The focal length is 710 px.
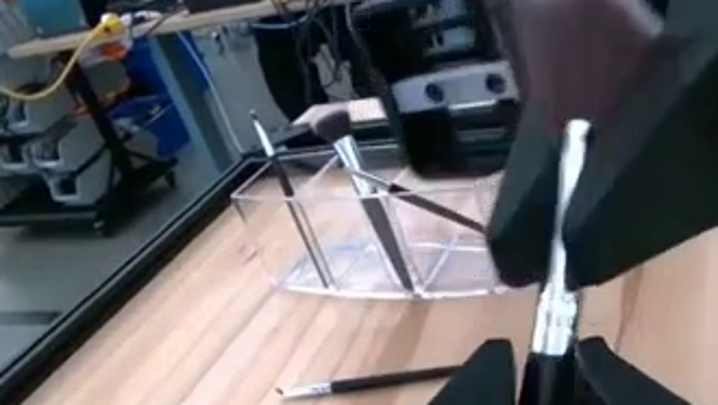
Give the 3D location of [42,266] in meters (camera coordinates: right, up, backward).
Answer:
(-1.227, -0.262, -3.007)

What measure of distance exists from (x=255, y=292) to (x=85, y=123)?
109.30 inches

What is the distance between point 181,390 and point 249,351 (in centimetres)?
4.7

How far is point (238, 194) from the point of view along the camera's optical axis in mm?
702

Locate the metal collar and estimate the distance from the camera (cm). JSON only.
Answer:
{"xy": [564, 203], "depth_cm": 10.9}

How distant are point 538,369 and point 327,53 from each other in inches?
77.58

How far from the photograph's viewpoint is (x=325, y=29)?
1.981 metres

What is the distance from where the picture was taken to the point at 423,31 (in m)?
0.187

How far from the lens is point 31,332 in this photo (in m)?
2.524

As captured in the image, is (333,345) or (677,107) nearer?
(677,107)

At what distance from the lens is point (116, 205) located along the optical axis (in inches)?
124.41

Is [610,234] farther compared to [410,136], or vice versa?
[410,136]

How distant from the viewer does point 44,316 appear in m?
2.603

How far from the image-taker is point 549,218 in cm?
11.0

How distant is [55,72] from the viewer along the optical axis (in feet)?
9.316

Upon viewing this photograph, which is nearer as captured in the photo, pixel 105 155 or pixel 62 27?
pixel 62 27

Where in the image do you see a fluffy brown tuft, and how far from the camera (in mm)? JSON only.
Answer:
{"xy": [573, 18], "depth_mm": 134}

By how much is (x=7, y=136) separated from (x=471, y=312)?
2.952 meters

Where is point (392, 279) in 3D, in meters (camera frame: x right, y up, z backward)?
(0.025, -0.054, -0.490)
